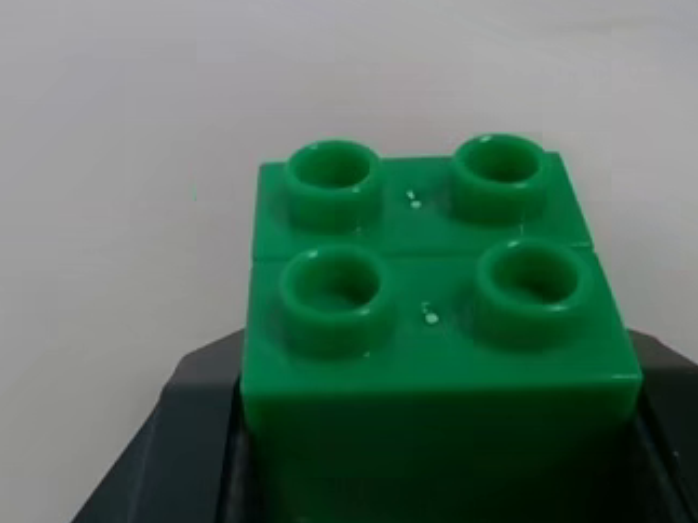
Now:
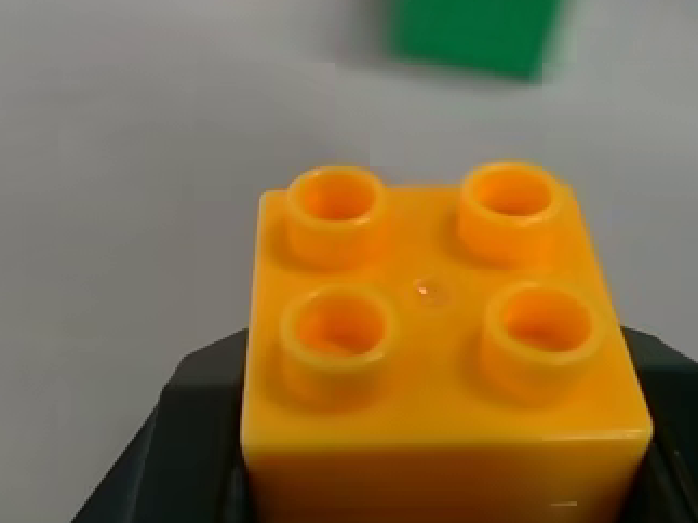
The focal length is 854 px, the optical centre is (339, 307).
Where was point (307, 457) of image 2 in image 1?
moved
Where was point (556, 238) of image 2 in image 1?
moved
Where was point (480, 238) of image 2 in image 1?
moved
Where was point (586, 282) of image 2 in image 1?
moved
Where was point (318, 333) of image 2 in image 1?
moved
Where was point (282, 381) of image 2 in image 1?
moved
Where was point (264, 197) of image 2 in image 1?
moved
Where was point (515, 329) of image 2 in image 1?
moved
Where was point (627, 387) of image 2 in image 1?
on the gripper
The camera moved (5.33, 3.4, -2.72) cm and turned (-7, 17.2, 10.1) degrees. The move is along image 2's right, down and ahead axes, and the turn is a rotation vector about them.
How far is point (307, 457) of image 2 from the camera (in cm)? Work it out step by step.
In image 1: it moved, so can't triangulate
Depth ≈ 6.6 cm
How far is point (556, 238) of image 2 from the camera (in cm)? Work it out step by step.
In image 1: it moved, so can't triangulate
Depth ≈ 7.9 cm
